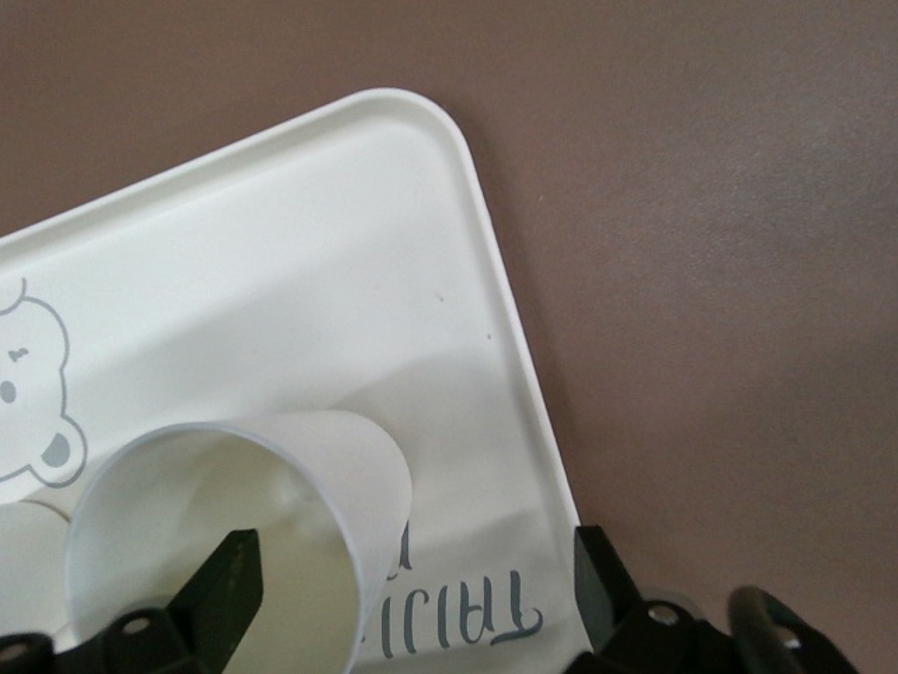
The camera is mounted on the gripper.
How far left or right of the fingertips is the cup @ 319,480?
Options: 2.1 centimetres to the left | 2.1 centimetres to the right
2.1 centimetres to the left
How far ahead along the tool axis is the tray @ 313,266 from the TCP?
Options: 5.1 centimetres | 3.4 centimetres
5.1 centimetres
Up or down, and how much, to bring the fingers in line with the cup @ 319,480 in the wrist camera picture?
Options: 3.1 centimetres up | 3.1 centimetres down
3.1 centimetres up
Do I correct left or right to get aligned with the tray @ 313,266?
Options: left | right
left
